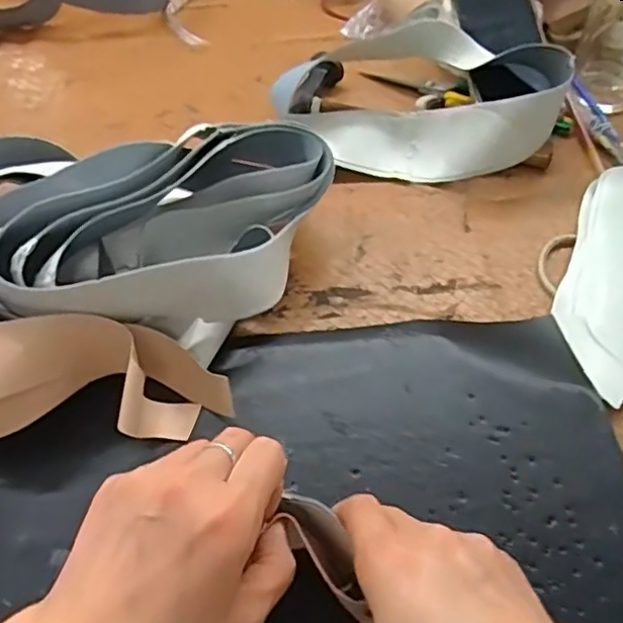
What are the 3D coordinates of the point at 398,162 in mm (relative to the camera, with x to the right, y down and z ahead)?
(77, -132, 556)

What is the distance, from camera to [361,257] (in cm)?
50.4

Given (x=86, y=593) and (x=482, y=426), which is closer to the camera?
(x=86, y=593)

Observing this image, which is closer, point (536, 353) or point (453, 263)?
point (536, 353)

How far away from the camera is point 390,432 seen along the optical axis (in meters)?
0.40

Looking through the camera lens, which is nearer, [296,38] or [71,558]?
[71,558]

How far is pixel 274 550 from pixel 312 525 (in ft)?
0.08

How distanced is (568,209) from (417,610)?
401 mm

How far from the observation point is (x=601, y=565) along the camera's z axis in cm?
35.2

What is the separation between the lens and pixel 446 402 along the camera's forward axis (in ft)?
1.35

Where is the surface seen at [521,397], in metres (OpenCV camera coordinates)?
(0.137, 0.056, 0.410)

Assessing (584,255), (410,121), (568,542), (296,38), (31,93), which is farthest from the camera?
(296,38)

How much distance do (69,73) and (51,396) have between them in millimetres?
412

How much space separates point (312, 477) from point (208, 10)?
1.965 ft

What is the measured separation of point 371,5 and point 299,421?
1.760 feet

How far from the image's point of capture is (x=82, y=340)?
1.272ft

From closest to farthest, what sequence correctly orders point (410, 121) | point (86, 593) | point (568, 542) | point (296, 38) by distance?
point (86, 593)
point (568, 542)
point (410, 121)
point (296, 38)

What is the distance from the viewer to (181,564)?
0.24 metres

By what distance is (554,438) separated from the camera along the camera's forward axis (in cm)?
39.4

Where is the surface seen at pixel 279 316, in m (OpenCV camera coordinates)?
(-0.024, 0.003, 0.476)

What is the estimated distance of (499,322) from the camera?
469mm

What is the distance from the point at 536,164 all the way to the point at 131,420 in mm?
400

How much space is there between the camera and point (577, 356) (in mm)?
442
